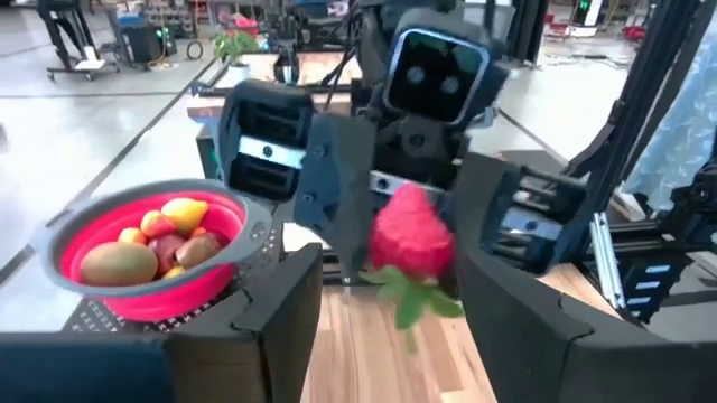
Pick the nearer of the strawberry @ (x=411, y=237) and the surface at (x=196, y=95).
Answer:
the strawberry @ (x=411, y=237)
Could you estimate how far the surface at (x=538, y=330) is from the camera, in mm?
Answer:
67 millimetres
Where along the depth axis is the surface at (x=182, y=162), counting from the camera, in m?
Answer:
3.017 metres
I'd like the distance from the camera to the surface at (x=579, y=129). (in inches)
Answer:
143.3 inches
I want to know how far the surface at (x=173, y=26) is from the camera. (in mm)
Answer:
5376 millimetres
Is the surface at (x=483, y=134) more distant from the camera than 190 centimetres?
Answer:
yes
